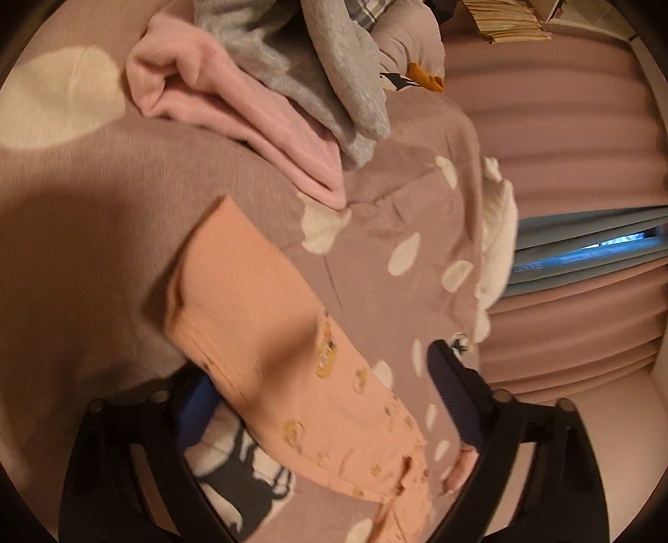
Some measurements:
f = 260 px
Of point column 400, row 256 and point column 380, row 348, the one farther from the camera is point column 400, row 256.
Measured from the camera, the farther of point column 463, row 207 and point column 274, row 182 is point column 463, row 207.
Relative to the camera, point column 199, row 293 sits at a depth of 9.2 centimetres.
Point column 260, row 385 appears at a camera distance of 11.1 centimetres.
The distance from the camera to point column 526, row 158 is 84.5 centimetres.
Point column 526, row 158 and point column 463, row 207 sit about 90.0 centimetres from each other.
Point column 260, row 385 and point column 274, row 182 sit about 10.7 centimetres from each other.
